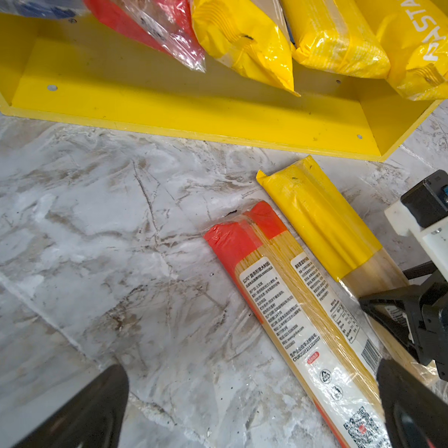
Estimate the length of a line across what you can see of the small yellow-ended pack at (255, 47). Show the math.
Physical size ~ 6.2 cm
Edges: (202, 47), (291, 47)
Apparent size = 291 - 202 = 89 px
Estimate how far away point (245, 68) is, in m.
0.18
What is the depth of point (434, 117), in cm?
52.6
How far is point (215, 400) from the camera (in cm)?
21.5
